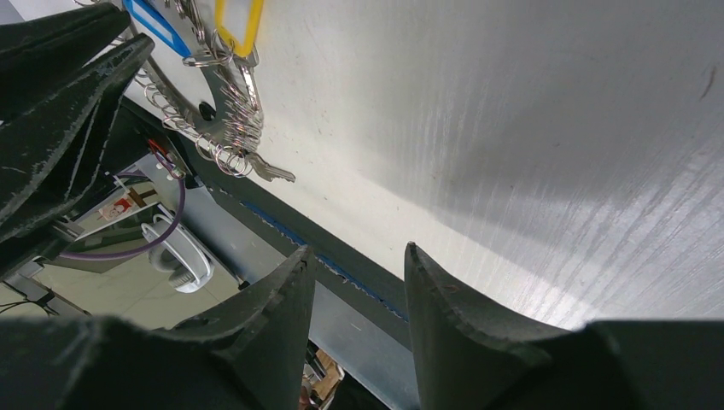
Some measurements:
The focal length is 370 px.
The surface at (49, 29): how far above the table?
~6.3 centimetres.
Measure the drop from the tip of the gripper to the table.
~3.7 centimetres.
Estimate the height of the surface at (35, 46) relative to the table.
~7.1 centimetres.
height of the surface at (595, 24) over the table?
~0.0 centimetres.
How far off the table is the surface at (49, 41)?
~6.6 centimetres.
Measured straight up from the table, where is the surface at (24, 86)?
~8.2 centimetres.
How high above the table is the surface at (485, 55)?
~0.0 centimetres.
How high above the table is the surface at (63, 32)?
~6.0 centimetres.
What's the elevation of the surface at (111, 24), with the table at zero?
~4.0 centimetres.
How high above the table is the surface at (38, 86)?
~7.8 centimetres.
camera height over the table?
~9.0 centimetres.
